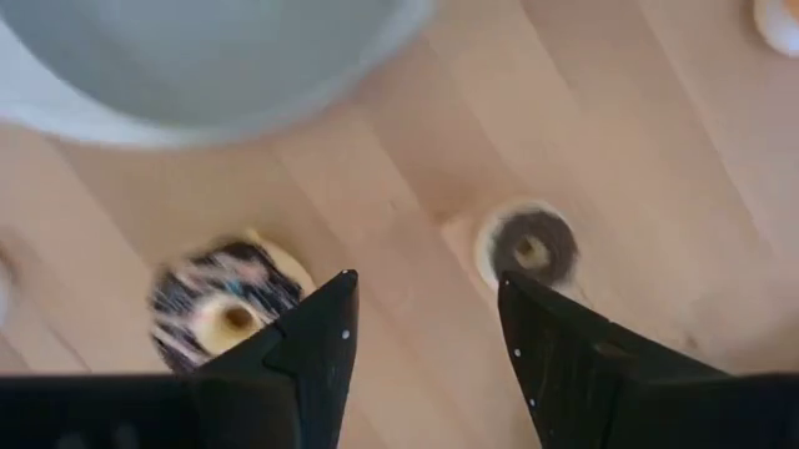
Operator: Would you be wrong to say the small dark-iced mini donut at (531, 247) is in neither the centre nor the left of the picture?
A. yes
B. no
Robot: B
Operator: If the small dark-iced mini donut at (531, 247) should be pushed toward the brown sprinkled donut at (225, 306), do the fingers go on its left or right side in the camera image?
A. left
B. right
Robot: B
Operator: To tow the brown sprinkled donut at (225, 306) further from the centre of the photo, which side of it should the rope be tied to, right or left?
A. left
B. right
Robot: A
